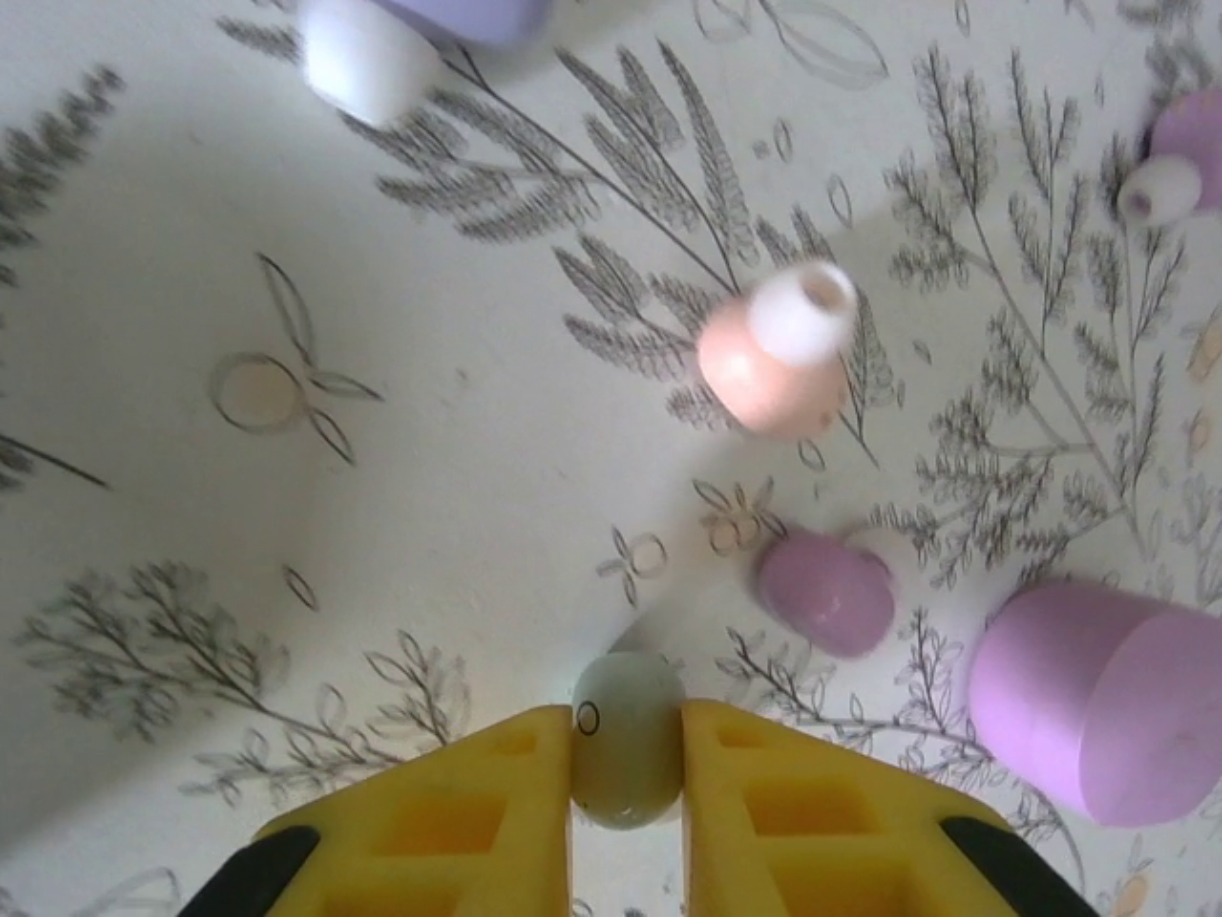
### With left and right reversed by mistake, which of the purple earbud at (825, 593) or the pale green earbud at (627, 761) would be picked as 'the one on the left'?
the purple earbud

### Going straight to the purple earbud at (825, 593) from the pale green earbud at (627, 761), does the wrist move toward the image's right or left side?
right

